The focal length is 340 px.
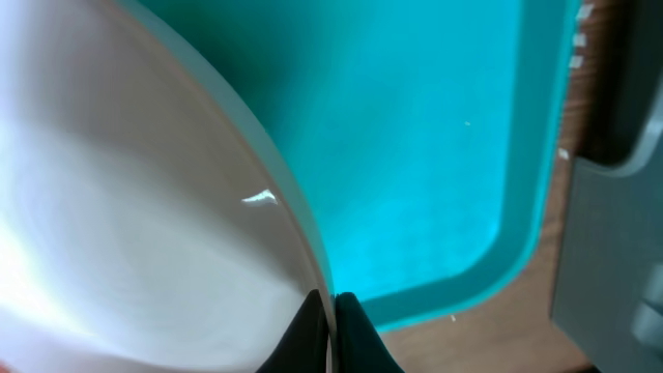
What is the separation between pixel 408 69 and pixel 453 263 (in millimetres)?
124

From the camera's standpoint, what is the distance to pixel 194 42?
124mm

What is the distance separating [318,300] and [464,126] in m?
0.12

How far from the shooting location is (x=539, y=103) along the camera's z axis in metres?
0.15

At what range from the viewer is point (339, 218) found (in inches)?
6.89

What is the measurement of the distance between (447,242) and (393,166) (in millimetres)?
66

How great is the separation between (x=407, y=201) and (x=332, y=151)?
0.168 feet

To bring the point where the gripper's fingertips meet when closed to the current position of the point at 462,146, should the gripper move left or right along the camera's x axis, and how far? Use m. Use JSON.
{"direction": "right", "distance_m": 0.065}

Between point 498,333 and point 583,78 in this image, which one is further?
point 498,333

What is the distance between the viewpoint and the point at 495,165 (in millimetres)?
176

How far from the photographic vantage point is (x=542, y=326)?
267 millimetres

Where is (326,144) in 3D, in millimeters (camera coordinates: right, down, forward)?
(-3, -20, 153)

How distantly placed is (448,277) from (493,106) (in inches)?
4.31

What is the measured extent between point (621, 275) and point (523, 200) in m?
0.07

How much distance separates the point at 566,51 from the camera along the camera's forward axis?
0.446ft

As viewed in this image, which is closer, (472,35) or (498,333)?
(472,35)

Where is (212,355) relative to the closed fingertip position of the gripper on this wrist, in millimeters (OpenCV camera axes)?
(-47, 33, 37)

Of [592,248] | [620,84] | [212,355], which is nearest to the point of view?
[212,355]

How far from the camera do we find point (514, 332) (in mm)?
265

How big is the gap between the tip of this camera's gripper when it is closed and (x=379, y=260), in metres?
0.10

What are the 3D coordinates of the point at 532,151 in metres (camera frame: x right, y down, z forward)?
(0.098, -0.018, 0.163)

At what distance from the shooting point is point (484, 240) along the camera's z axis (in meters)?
0.20

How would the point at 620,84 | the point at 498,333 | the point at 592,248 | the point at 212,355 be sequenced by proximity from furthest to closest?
the point at 498,333
the point at 592,248
the point at 620,84
the point at 212,355

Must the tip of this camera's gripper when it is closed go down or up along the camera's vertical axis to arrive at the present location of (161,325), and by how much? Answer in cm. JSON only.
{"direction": "down", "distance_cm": 2.1}

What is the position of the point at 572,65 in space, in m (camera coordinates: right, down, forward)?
(0.112, -0.057, 0.156)

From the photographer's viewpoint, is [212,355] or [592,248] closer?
[212,355]

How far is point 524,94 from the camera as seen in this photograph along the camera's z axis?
0.15 meters
